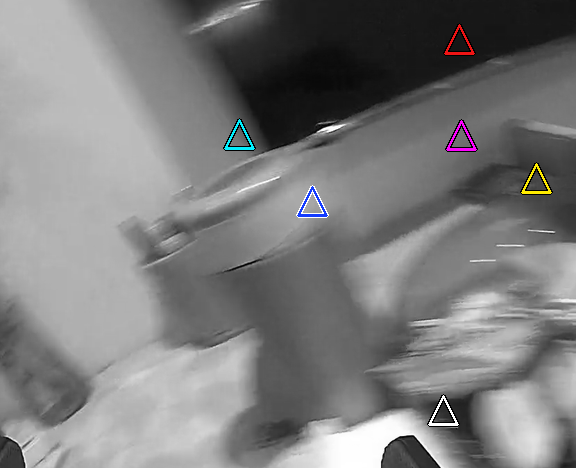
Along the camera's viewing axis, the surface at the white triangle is 20.5 centimetres out.
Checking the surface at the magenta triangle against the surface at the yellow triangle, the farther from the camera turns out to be the surface at the magenta triangle.
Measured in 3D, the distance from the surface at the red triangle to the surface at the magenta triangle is 17.0 centimetres.
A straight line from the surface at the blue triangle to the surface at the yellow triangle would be 42.0 centimetres long.
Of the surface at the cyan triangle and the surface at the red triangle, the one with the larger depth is the surface at the cyan triangle.
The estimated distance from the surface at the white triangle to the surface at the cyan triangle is 38.4 centimetres.
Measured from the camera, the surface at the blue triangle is 19.6 centimetres away.
